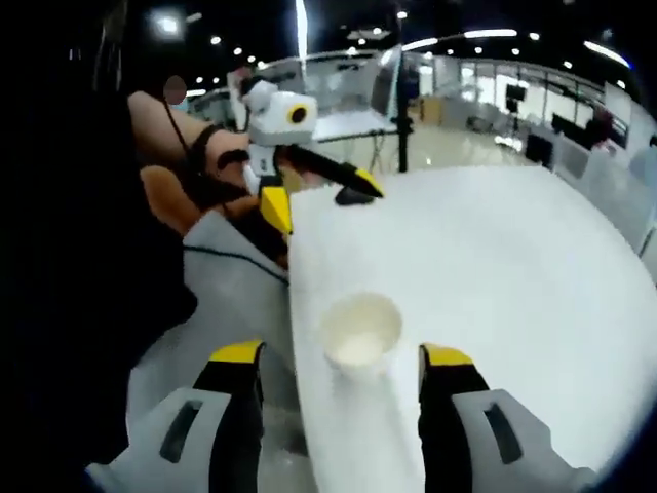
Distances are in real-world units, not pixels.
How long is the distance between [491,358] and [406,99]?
0.732 metres

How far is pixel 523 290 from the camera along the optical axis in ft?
0.883

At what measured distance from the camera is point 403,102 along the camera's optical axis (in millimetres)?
574

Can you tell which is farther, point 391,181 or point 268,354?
point 391,181

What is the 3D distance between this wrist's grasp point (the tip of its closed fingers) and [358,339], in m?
0.038

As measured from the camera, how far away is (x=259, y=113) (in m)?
0.202

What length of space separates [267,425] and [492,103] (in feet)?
18.603

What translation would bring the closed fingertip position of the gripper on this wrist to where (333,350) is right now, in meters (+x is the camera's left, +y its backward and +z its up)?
(0.016, -0.028, -0.022)

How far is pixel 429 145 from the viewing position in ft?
10.574

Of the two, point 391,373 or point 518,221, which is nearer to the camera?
point 391,373

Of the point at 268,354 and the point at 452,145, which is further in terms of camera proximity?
the point at 452,145

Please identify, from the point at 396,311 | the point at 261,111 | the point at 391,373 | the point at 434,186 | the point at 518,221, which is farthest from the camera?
the point at 434,186

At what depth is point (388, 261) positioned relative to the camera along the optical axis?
0.364 meters

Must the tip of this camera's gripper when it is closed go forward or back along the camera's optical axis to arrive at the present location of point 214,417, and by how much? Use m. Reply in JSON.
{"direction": "back", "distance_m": 0.084}

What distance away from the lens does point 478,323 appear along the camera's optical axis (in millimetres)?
251

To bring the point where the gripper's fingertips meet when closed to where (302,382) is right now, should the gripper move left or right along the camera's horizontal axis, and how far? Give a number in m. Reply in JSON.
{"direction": "left", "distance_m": 0.057}

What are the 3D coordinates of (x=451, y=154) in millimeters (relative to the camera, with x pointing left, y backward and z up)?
(-1744, -2862, 1494)

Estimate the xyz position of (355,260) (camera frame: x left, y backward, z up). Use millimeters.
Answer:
(-28, -375, -18)

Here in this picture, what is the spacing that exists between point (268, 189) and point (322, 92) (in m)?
5.626

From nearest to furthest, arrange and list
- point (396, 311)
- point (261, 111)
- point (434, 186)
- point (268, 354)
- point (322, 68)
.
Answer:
1. point (396, 311)
2. point (261, 111)
3. point (268, 354)
4. point (434, 186)
5. point (322, 68)

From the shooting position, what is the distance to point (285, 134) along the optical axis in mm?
224

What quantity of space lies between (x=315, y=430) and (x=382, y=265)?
0.886 ft

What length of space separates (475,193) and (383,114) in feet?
1.113

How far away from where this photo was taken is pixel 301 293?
0.337m

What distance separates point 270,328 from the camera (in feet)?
0.934

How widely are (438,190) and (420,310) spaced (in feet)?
1.235

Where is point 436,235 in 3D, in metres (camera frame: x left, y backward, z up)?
(-0.190, -0.397, 0.028)
